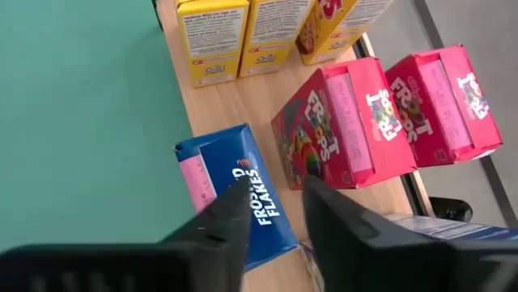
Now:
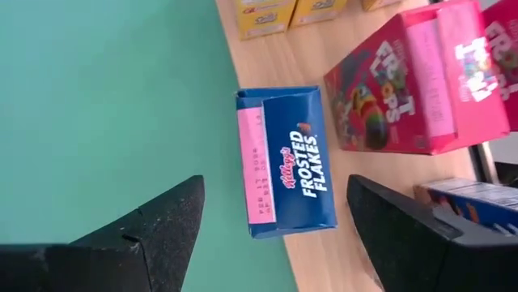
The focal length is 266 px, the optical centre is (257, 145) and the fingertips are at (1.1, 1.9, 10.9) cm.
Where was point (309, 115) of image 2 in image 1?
[245, 151]
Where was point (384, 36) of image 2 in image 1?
[311, 87]
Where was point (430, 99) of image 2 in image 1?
[350, 139]
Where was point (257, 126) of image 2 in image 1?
[200, 172]
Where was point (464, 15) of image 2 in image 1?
[369, 70]
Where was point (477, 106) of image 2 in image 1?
[388, 145]
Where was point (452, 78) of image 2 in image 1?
[366, 121]
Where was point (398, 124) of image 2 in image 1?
[329, 162]
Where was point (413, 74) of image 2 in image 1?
[334, 118]
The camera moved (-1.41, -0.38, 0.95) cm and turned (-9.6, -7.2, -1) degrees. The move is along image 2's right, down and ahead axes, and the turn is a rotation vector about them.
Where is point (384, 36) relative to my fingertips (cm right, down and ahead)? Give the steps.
Match in image 1: (311, 87)
Lens distortion: small
Corrected for the turn = (311, 87) rotated by (9.6, 7.2, 1) degrees = (352, 36)
Parallax in x = 352 - 384 = -32 px
Pixels from centre = 352 - 257 = 95 px
Depth = (focal length · move right - pixels from centre · move ahead) / parallax = (266 · (-1.41) - 95 · 0.95) / (-32) = (-375.06 - 90.25) / (-32) = -465.31 / (-32) = 14.5 cm
Right of the camera = (x - centre x) · depth / focal length = (384 - 257) · 14.5 / 266 = 6.9 cm
Down from the camera = (y - centre y) · depth / focal length = (36 - 145) · 14.5 / 266 = -5.9 cm
From the fingertips = (right, down, depth) - fingertips = (6.9, -5.9, 14.5) - (1.1, 1.9, 10.9) = (5.8, -7.8, 3.6) cm
If I closed now, would that point be between the fingertips? no
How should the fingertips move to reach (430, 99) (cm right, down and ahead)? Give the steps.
Match in image 1: (350, 139)
Lens distortion: small
Corrected for the turn = (350, 139) rotated by (9.6, 7.2, 1) degrees = (392, 94)
Parallax in x = 392 - 430 = -38 px
Pixels from centre = 392 - 257 = 135 px
Depth = (focal length · move right - pixels from centre · move ahead) / parallax = (266 · (-1.41) - 135 · 0.95) / (-38) = (-375.06 - 128.25) / (-38) = -503.31 / (-38) = 13.2 cm
Right of the camera = (x - centre x) · depth / focal length = (430 - 257) · 13.2 / 266 = 8.6 cm
Down from the camera = (y - centre y) · depth / focal length = (99 - 145) · 13.2 / 266 = -2.3 cm
From the fingertips = (right, down, depth) - fingertips = (8.6, -2.3, 13.2) - (1.1, 1.9, 10.9) = (7.5, -4.2, 2.3) cm
If I closed now, would that point be between the fingertips? no
